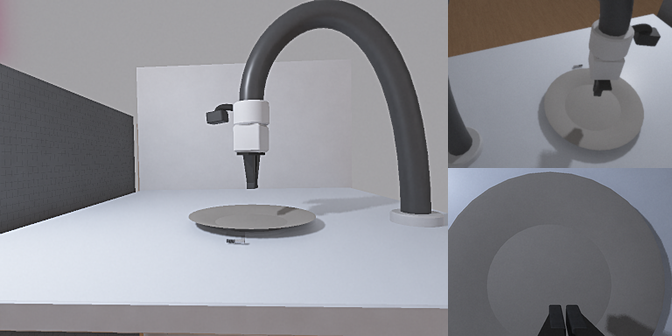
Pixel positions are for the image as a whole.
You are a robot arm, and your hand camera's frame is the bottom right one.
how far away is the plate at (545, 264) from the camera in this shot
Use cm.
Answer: The distance between the lens and the plate at (545, 264) is 20.6 cm.
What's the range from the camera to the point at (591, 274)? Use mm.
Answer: The camera sees the point at (591, 274) at a depth of 213 mm.
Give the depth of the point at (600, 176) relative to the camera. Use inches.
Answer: Along the camera's viewing axis, the point at (600, 176) is 8.0 in out.
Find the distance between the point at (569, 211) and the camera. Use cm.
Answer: Looking through the camera, the point at (569, 211) is about 19.6 cm away.
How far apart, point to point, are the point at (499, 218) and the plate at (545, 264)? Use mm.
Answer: The distance of the point at (499, 218) from the plate at (545, 264) is about 74 mm.
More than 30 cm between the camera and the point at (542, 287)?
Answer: No
